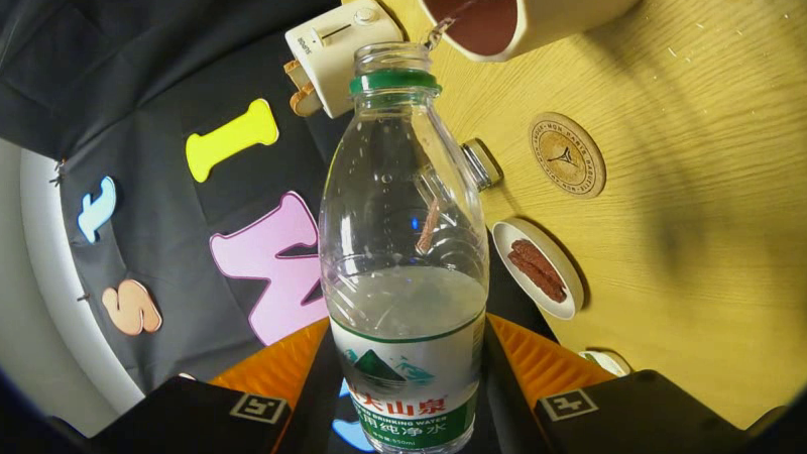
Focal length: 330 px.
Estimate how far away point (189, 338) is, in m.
0.652
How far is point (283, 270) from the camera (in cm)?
68.4
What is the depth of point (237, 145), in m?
0.774
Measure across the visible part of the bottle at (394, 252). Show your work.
True span ≈ 5.8 cm
Endpoints: (321, 263), (489, 240)
Span in pixels = √((489 − 321)² + (263 − 240)²) = 170 px
